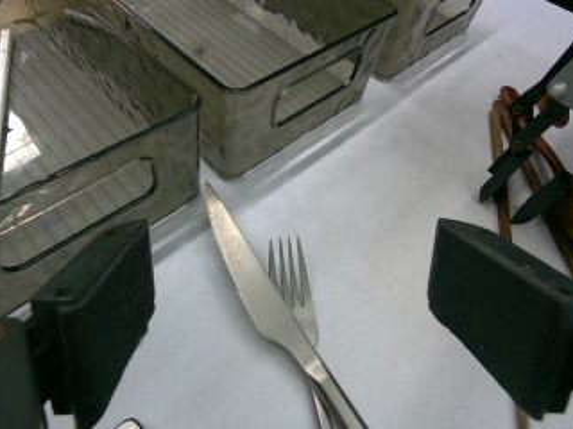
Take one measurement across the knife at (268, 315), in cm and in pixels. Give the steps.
Real size ≈ 2.0 cm
Opposite edges: (254, 325), (286, 304)
Apparent size = sqrt((286 - 254)^2 + (325 - 304)^2) = 38 px
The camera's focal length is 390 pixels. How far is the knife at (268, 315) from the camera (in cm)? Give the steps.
Distance = focal length * real size / apparent size = 390 * 2.0 / 38 = 20.5 cm
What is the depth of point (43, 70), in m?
0.308
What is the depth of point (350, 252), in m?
0.244
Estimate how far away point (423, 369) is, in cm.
20.8
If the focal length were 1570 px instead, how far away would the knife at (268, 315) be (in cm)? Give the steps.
Distance = focal length * real size / apparent size = 1570 * 2.0 / 38 = 82.6 cm
